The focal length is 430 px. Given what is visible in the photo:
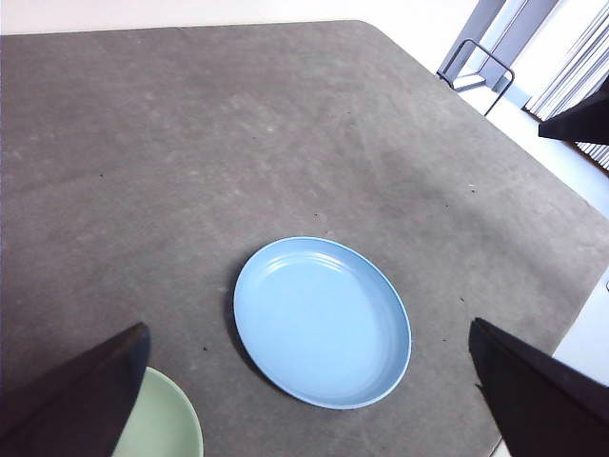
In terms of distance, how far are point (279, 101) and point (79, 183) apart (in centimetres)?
36.5

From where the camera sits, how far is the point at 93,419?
96 millimetres

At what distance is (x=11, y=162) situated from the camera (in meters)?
0.472

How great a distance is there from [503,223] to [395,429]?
1.465ft

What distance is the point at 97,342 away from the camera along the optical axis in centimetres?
38.4

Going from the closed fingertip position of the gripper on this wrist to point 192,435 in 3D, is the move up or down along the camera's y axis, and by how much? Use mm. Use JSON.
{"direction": "down", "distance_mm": 131}

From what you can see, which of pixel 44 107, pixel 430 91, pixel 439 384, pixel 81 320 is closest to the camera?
pixel 81 320

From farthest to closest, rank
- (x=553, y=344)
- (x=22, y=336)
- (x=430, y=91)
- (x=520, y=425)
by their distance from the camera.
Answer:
(x=430, y=91), (x=553, y=344), (x=22, y=336), (x=520, y=425)

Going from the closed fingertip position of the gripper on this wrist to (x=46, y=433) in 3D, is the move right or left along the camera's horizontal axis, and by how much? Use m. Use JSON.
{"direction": "left", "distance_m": 0.051}

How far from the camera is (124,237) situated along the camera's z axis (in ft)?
1.511

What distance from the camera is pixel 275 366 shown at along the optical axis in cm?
41.7

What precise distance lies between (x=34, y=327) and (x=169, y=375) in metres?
0.122

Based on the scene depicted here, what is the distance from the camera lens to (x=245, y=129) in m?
0.654

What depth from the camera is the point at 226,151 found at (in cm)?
60.7

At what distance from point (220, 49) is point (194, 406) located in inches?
24.60

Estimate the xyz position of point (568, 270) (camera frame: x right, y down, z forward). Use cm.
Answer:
(42.3, 6.9, 71.6)

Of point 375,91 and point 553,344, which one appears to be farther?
point 375,91

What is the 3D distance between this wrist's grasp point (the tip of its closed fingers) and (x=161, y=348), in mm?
319

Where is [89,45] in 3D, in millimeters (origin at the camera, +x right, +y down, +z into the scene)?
(-333, -276, 651)

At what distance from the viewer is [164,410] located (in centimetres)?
34.7

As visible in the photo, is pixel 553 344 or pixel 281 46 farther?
pixel 281 46

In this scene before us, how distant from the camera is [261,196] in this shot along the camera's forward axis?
57.5 cm

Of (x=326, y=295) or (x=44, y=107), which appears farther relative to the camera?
(x=44, y=107)

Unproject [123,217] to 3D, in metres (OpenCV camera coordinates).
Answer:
(-0.207, -0.013, 0.476)

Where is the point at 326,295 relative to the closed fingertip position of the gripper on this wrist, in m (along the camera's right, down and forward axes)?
(0.016, 0.047, 0.373)

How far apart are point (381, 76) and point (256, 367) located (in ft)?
2.387

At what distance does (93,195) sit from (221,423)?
0.283 metres
